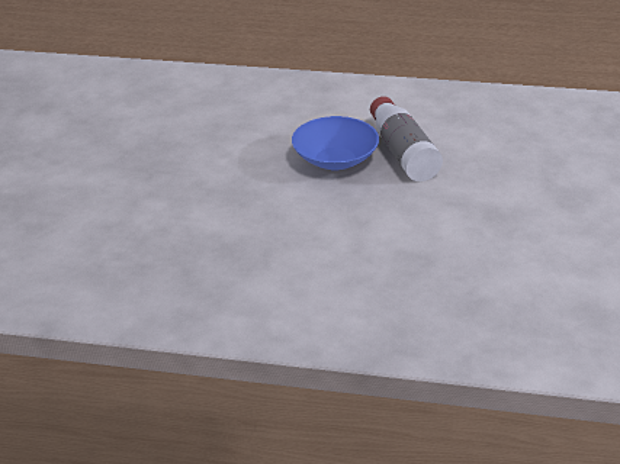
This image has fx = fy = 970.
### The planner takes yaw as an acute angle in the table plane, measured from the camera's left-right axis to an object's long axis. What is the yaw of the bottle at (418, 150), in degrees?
73

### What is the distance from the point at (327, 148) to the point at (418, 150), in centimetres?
12.8

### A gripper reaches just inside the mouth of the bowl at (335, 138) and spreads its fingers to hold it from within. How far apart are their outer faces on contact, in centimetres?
9.5

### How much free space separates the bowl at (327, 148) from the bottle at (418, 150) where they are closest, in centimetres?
0.8

